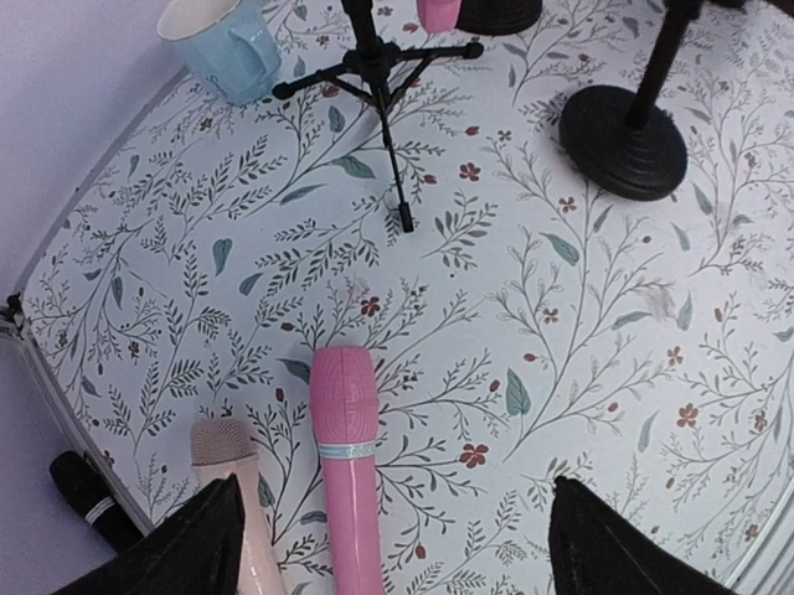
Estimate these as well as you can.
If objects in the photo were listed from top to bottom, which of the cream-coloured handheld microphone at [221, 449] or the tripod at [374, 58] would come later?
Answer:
The cream-coloured handheld microphone.
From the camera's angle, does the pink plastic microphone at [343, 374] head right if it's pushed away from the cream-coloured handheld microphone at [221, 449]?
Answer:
Yes.
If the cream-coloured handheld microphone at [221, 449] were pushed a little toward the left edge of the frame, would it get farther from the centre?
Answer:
Yes.
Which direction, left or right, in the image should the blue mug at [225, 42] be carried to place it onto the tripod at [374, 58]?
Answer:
Right.
